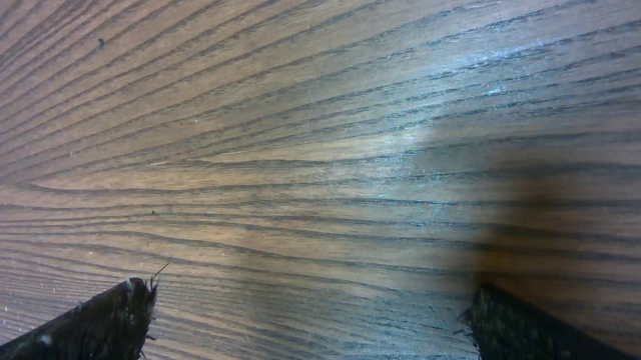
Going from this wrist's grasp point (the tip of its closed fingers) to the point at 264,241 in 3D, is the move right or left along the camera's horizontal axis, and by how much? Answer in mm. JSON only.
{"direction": "left", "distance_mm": 21}

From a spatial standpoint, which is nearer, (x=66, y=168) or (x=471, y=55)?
(x=471, y=55)

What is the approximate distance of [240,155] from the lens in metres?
0.130

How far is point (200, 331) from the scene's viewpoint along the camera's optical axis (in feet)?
0.485

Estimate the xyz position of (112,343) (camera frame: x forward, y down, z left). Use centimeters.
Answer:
(7.4, 3.8, 4.7)

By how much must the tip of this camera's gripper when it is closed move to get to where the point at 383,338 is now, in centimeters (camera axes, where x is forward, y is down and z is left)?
(1.7, 2.1, -2.3)

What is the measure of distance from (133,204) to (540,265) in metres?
0.169

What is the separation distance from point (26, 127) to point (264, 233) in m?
0.176

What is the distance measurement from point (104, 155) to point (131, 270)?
0.061 meters

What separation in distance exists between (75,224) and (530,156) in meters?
0.218

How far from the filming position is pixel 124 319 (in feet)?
0.253

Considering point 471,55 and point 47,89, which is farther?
point 47,89

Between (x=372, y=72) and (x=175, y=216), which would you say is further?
(x=175, y=216)

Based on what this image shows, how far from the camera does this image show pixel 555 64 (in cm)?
8.6

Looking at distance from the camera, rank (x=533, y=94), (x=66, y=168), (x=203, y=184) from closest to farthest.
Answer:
(x=533, y=94), (x=203, y=184), (x=66, y=168)

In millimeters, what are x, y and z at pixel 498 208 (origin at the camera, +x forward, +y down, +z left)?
(94, 9, -52)

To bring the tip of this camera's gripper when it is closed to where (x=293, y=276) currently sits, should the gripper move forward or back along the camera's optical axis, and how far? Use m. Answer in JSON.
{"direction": "forward", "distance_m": 0.030}

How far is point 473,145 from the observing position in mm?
95

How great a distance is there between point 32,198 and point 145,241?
10.1 centimetres

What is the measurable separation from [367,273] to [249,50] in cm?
9.4

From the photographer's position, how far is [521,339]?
7.3 centimetres

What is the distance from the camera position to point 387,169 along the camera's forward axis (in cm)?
10.6

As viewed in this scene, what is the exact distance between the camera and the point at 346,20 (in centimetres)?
10.8

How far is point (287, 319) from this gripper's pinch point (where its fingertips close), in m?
0.040

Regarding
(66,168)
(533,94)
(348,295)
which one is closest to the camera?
(533,94)

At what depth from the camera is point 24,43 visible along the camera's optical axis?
188mm

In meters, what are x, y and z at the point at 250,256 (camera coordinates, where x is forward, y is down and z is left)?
(0.132, 0.032, 0.027)
